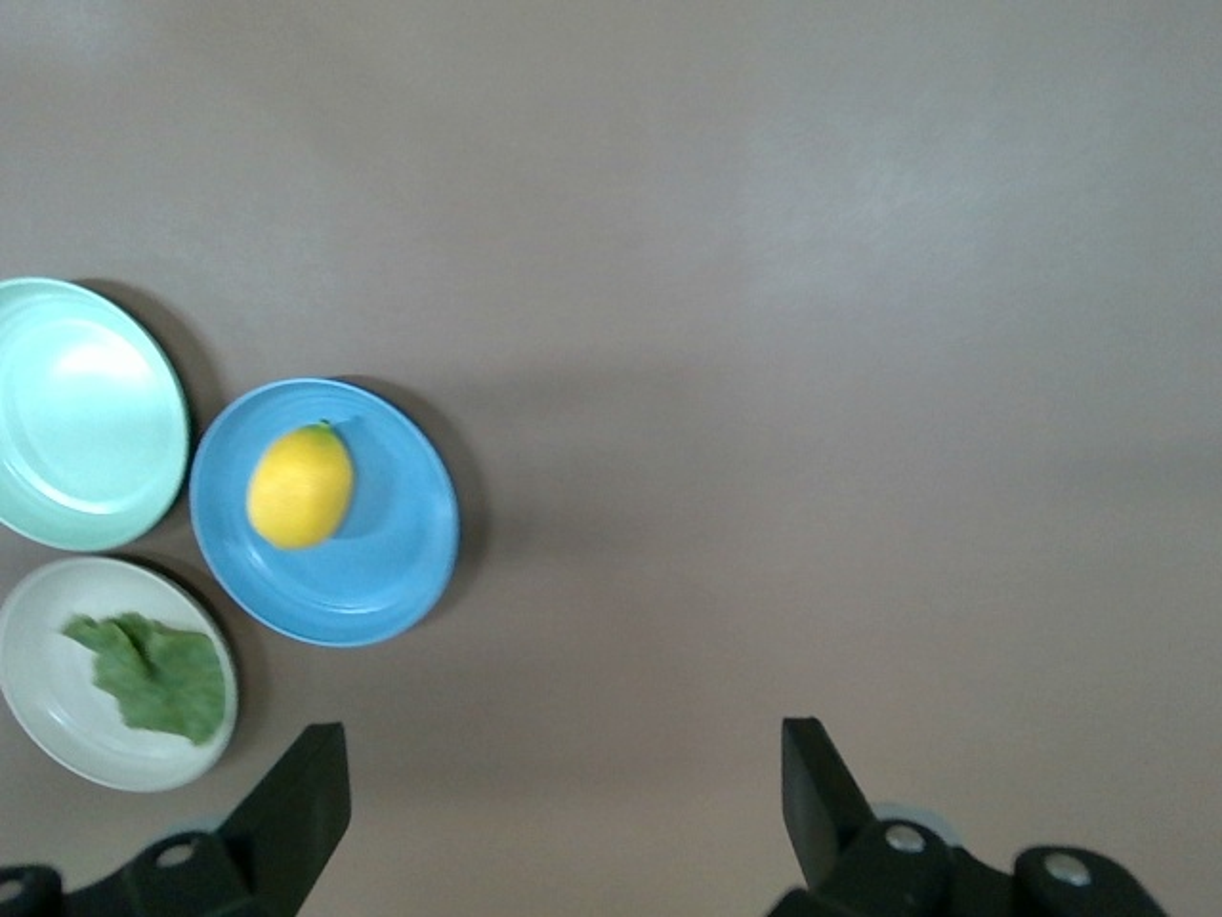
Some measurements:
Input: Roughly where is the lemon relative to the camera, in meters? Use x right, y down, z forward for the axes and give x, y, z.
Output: (-0.207, 0.022, 0.482)
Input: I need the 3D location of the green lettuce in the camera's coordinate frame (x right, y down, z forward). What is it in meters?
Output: (-0.361, 0.172, 0.585)
